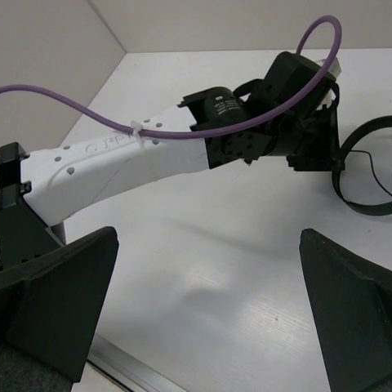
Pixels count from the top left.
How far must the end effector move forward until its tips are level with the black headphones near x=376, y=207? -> 202 mm
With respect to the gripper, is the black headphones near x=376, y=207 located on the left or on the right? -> right
